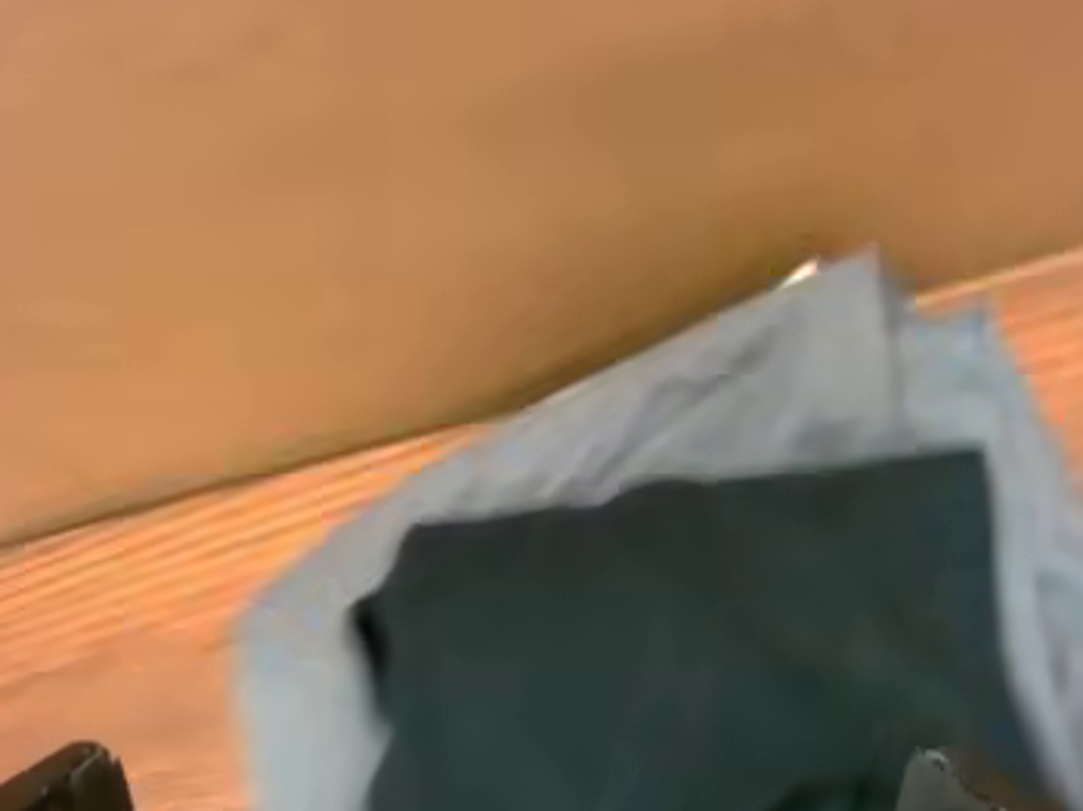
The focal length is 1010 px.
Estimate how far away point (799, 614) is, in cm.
28.9
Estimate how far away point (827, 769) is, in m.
0.276
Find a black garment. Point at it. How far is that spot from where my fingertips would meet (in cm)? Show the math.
Where the fingertips would meet: pixel (508, 800), depth ≈ 9.5 cm
Black garment: pixel (707, 716), depth ≈ 28.3 cm
Forward = object depth - fingertip depth = 28.3 - 9.5 = 18.8 cm
Right of the fingertips ≈ 5.6 cm
Down from the fingertips ≈ 4.5 cm
Straight-line distance = √(forward² + right² + down²) = √(18.8² + 5.6² + 4.5²) = 20.1 cm
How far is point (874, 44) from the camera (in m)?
0.344
